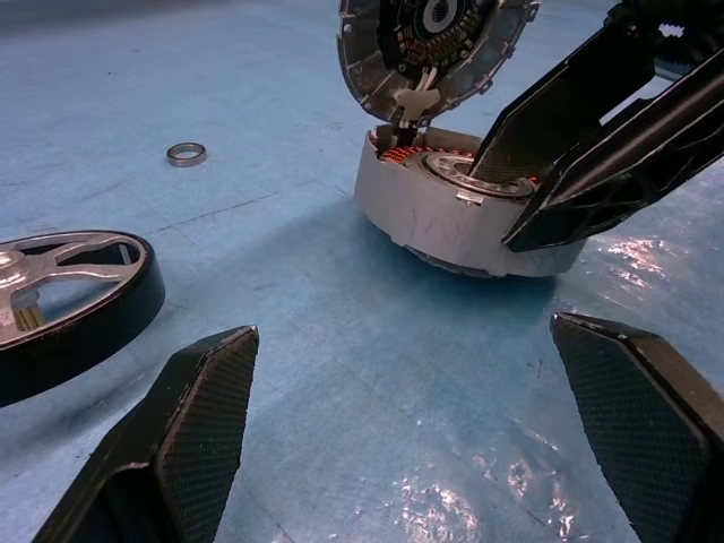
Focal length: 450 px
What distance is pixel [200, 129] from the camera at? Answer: About 26.6 cm.
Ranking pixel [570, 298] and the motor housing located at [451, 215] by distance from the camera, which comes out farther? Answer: Pixel [570, 298].
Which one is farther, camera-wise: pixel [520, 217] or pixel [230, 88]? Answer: Pixel [230, 88].
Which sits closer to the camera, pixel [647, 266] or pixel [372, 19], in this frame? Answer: Pixel [372, 19].
